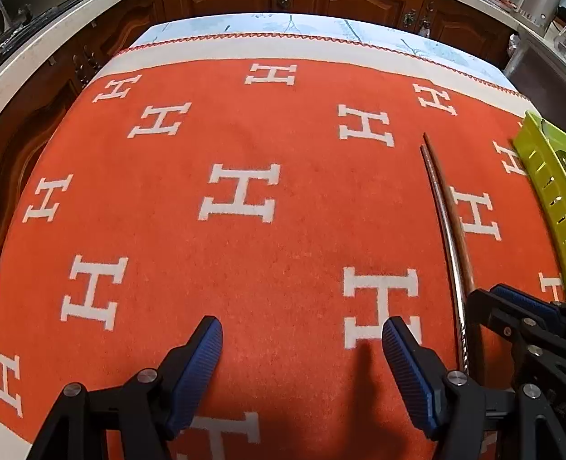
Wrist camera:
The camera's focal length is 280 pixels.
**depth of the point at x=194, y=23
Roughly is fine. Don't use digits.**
thirty-five centimetres

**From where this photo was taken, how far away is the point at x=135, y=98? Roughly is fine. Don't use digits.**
twenty-three centimetres

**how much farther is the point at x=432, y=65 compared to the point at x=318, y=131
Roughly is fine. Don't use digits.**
nine centimetres

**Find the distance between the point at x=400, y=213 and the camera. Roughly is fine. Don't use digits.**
seventeen centimetres

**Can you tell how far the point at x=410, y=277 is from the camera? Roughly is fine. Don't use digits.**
fifteen centimetres

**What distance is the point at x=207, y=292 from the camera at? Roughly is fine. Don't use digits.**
fifteen centimetres

